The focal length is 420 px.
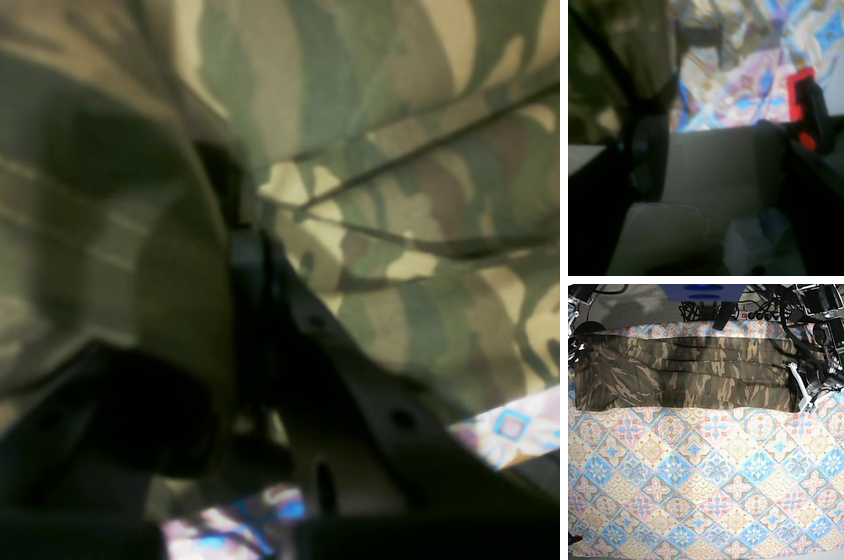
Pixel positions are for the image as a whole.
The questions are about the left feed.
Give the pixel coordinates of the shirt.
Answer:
[4, 201]

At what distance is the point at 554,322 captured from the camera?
0.175 meters

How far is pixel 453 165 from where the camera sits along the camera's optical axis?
0.148m

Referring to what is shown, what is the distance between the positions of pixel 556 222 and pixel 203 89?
135mm

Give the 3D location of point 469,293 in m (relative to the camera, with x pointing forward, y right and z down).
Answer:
(0.165, 0.070, 0.005)

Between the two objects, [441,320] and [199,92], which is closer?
[199,92]

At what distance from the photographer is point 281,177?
126 millimetres

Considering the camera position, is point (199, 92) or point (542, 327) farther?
point (542, 327)

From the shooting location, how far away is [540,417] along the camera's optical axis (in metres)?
0.196

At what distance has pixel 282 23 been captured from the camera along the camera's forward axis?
122mm

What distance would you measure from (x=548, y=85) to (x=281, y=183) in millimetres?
99

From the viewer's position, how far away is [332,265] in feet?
0.444

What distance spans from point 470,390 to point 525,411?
1.55 inches

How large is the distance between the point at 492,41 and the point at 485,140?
0.029m

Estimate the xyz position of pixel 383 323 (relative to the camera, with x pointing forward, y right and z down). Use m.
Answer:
(0.146, 0.034, 0.014)

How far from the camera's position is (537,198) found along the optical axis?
15.8cm

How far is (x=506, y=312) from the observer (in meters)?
0.170
